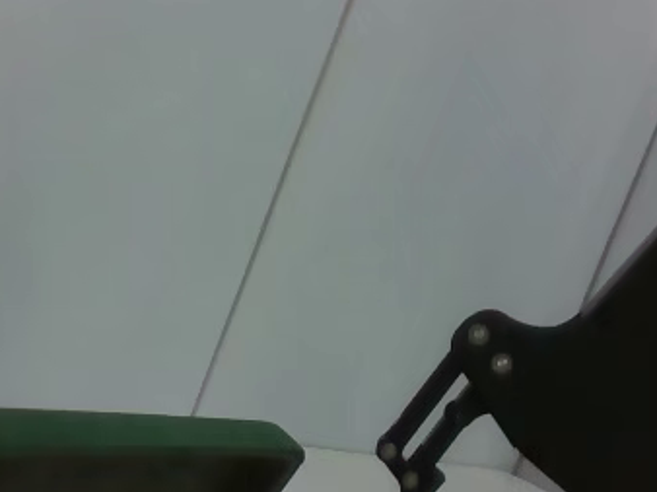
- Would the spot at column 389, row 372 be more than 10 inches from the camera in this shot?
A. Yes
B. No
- A.
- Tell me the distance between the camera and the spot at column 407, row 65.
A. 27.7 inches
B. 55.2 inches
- A.
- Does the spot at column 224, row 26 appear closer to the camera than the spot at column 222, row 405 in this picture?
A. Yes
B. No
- A.
